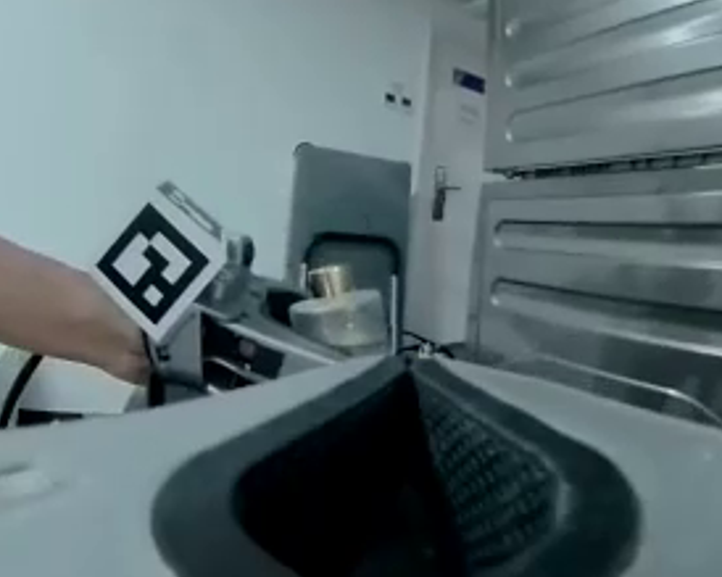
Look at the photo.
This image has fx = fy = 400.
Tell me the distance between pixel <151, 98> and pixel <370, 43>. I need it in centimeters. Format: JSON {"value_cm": 121.4}
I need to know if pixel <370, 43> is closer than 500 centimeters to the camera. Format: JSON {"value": true}
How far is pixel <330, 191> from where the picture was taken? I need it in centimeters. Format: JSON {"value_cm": 185.7}
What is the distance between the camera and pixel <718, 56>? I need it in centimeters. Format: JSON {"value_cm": 28.6}
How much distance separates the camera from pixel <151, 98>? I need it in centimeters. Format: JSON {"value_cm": 156.3}
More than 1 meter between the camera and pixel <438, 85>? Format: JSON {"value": true}
